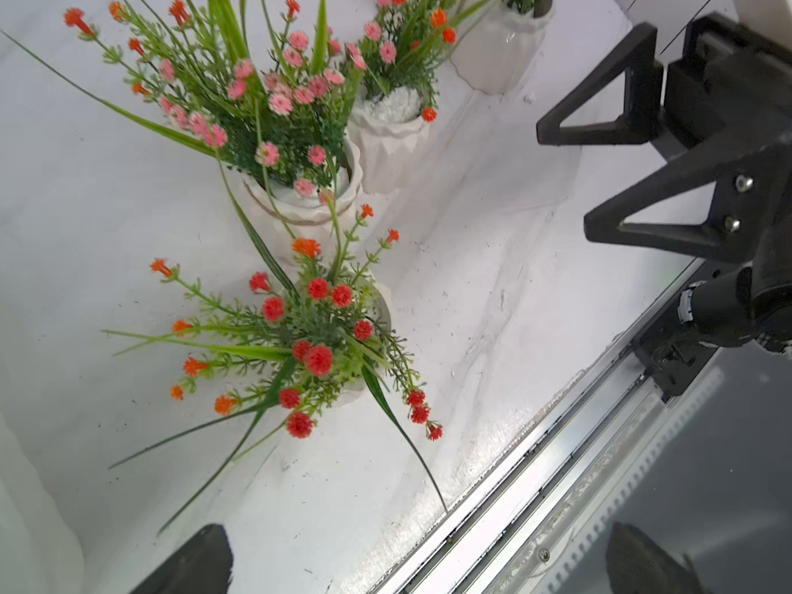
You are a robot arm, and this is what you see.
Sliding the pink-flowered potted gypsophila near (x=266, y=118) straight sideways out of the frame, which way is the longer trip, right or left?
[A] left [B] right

[B] right

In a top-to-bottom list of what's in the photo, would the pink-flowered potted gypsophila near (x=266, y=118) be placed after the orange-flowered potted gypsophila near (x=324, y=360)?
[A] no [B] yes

[A] no

